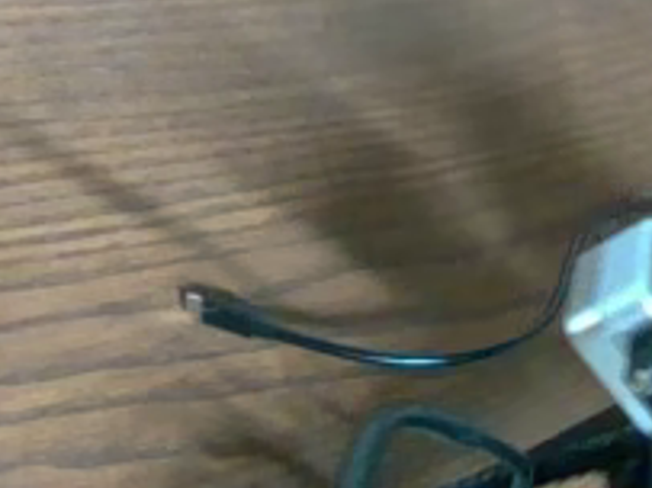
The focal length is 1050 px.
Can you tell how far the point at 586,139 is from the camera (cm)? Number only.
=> 48.8
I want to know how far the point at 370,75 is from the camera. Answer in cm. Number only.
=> 42.9
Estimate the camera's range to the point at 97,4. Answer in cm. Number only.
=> 37.3
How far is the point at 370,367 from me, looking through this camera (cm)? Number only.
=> 38.2
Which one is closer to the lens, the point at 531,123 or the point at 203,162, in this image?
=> point at 203,162
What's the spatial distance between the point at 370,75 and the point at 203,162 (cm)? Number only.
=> 9.1
